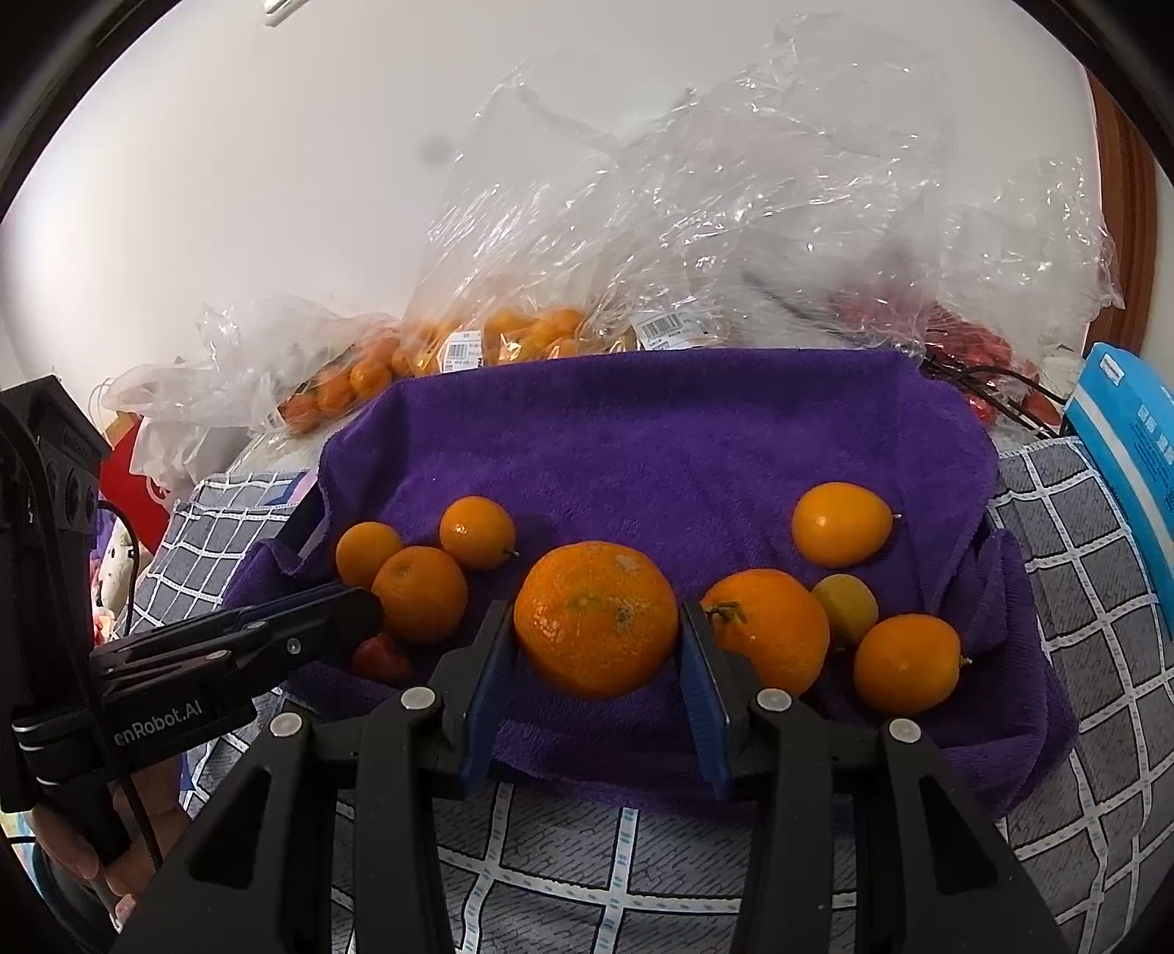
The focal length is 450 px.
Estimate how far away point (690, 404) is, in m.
0.238
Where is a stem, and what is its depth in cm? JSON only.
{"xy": [728, 610], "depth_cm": 11.8}
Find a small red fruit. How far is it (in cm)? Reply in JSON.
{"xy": [382, 657], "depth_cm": 15.1}
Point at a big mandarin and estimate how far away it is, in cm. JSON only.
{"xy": [595, 621], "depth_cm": 10.0}
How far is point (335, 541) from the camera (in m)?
0.216
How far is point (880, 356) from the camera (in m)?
0.196
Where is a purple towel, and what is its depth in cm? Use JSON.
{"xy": [661, 441], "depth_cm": 23.2}
